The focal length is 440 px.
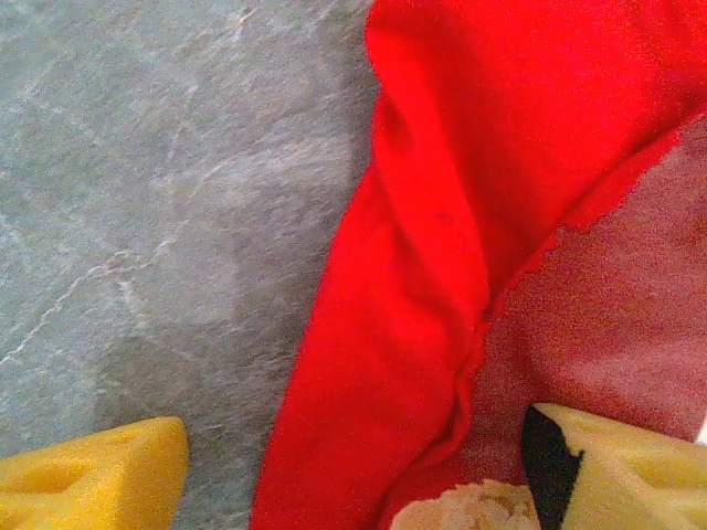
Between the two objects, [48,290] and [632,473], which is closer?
[632,473]

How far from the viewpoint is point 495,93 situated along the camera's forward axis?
0.257ft

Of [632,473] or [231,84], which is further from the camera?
[231,84]

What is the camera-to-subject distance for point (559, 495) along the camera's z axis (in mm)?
78

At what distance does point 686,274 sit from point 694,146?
0.026 meters

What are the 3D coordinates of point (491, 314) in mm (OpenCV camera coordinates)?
(29, 10, 87)

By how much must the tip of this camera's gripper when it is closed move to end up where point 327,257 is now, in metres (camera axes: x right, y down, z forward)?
(-0.006, -0.036, 0.001)

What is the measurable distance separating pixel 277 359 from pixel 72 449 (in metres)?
0.040

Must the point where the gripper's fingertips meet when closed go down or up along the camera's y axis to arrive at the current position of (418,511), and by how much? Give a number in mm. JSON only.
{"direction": "down", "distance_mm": 18}

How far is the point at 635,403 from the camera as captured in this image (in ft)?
0.291

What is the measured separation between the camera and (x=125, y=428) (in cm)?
8.3

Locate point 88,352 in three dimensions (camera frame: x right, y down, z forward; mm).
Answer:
(-54, 18, 89)

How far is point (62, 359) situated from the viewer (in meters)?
0.089

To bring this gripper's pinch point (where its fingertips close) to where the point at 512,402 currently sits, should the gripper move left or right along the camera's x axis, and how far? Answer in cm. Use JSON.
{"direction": "right", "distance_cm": 3.4}

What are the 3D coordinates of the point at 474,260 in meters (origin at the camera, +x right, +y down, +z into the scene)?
(0.024, -0.001, 0.084)

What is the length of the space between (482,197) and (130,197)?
0.231ft

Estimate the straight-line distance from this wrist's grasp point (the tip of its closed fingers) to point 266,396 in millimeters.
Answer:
20

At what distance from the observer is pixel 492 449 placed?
9.3cm

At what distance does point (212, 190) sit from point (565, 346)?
0.263 ft

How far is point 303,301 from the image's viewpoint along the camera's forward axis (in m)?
0.095

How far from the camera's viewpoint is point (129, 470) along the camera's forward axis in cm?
7.1

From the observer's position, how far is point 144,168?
88mm

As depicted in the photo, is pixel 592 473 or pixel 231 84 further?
pixel 231 84

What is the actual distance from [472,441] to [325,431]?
32 millimetres

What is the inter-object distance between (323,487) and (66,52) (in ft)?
0.329
